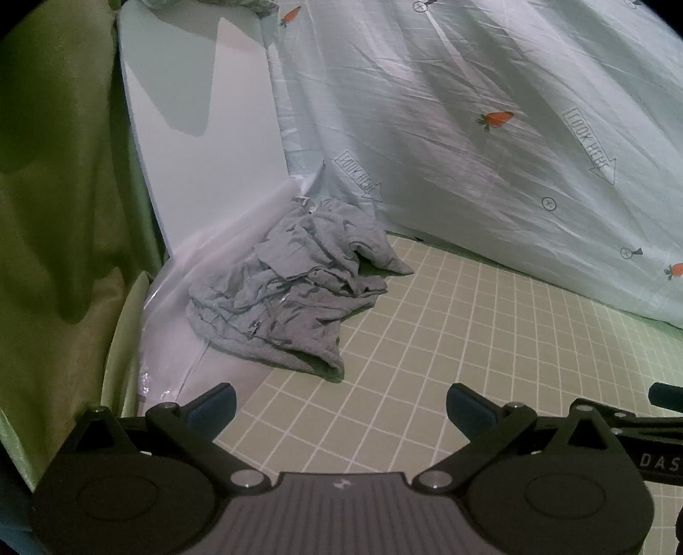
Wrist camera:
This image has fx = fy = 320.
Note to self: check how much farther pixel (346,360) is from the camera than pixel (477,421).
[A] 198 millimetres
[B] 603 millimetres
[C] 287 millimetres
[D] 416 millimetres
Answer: C
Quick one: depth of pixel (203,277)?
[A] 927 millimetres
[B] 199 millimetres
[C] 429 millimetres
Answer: C
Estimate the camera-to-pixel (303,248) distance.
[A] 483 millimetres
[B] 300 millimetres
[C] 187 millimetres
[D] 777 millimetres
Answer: A
